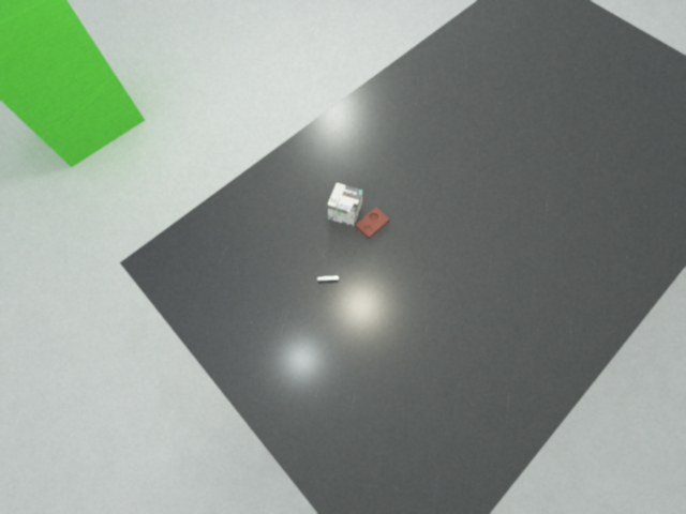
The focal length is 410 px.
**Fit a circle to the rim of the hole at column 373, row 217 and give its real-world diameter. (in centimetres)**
2.8

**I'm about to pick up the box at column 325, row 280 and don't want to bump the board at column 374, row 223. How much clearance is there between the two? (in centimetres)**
15.3

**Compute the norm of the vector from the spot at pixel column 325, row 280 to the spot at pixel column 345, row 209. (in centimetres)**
20.4

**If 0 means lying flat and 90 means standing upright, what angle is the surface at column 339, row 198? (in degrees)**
0

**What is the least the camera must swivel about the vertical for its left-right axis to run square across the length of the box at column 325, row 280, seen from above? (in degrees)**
88

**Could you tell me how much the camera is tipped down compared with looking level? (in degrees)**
67

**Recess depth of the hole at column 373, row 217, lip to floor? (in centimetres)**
0.8

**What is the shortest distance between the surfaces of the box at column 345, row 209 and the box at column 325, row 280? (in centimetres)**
17.2

